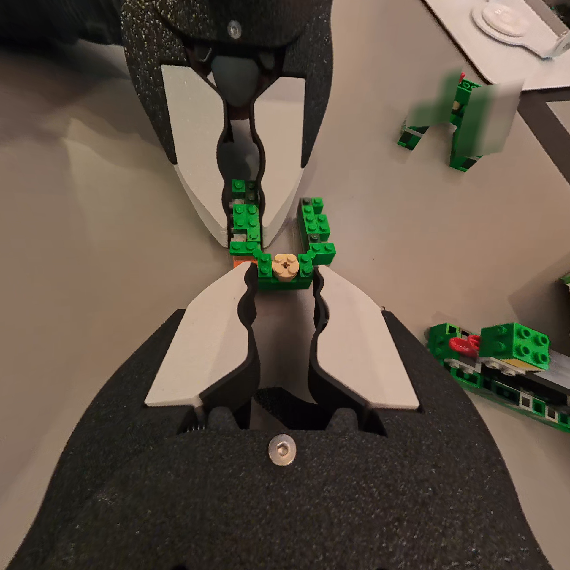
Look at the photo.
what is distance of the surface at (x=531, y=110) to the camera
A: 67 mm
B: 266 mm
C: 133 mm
B
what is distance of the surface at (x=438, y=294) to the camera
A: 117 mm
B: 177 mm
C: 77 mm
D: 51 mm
B
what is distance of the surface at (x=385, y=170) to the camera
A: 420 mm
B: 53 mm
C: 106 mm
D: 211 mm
D
